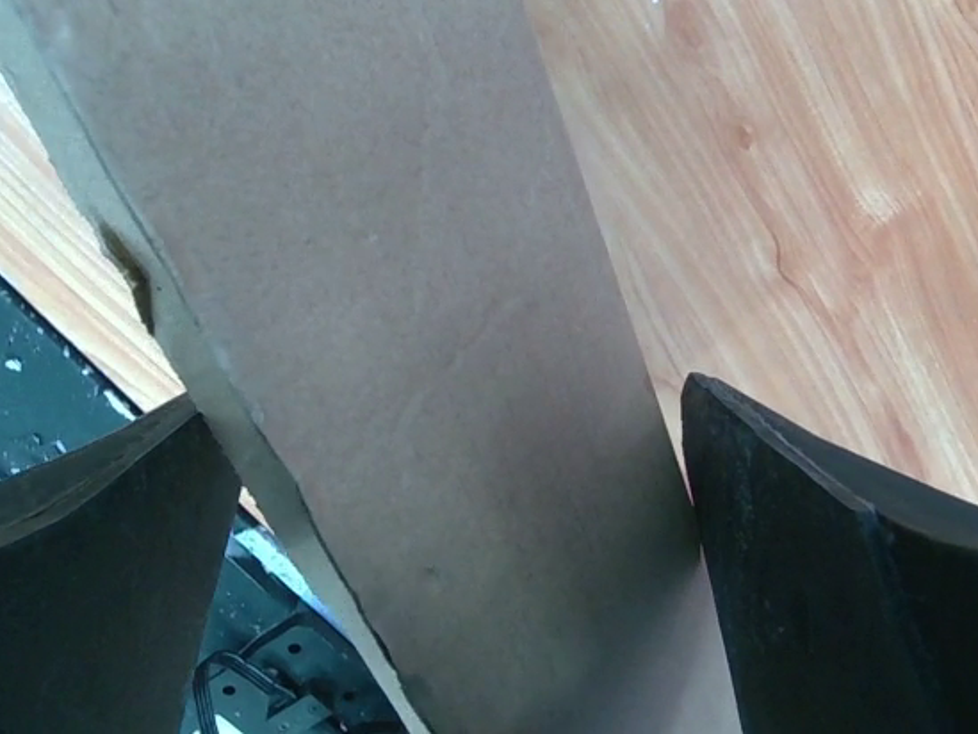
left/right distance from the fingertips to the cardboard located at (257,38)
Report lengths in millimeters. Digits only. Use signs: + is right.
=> -18
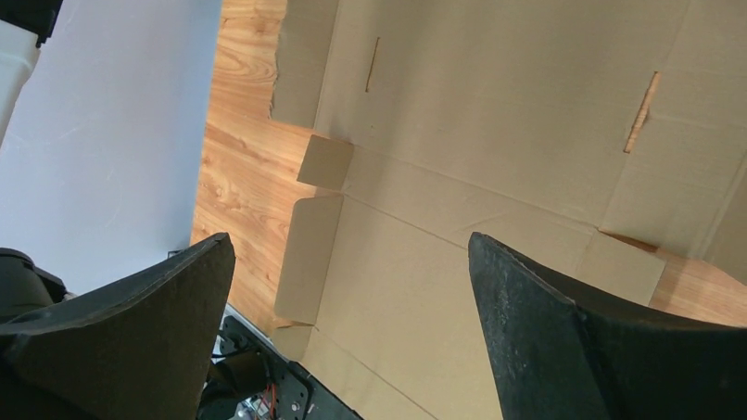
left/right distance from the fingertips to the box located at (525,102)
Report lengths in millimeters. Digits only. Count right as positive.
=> 156
